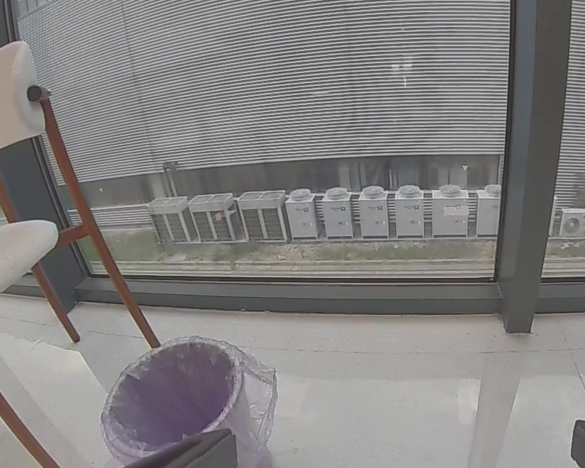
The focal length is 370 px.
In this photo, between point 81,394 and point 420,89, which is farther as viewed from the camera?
point 81,394

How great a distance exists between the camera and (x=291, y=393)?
755 mm

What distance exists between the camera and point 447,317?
0.845m

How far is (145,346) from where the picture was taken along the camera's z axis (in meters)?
1.003

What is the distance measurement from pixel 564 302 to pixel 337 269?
2.008 feet

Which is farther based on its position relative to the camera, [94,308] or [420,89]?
[94,308]

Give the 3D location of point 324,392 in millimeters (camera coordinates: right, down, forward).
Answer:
(55, 330, 736)

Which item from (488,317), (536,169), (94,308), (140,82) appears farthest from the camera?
(94,308)

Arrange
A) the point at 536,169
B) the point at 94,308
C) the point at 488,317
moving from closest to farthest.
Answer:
1. the point at 536,169
2. the point at 488,317
3. the point at 94,308

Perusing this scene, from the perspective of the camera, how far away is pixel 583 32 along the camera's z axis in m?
0.544

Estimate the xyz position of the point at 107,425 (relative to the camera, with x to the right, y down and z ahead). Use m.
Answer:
(-0.280, 0.263, 0.490)

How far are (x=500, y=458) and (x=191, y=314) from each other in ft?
2.906

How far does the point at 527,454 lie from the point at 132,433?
0.650 meters

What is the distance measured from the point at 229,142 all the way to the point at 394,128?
1.370ft

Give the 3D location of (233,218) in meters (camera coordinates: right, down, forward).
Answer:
(-0.164, -0.042, 1.051)

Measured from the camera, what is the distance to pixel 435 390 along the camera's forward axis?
66.6 centimetres

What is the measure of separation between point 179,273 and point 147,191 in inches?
10.85

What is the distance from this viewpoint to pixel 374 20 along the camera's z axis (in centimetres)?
70.3

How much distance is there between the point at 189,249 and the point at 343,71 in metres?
0.691

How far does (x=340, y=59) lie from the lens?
2.519 feet

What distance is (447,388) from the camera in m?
0.660

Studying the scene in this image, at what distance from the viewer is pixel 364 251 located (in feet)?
3.143

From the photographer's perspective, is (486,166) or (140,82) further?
(140,82)
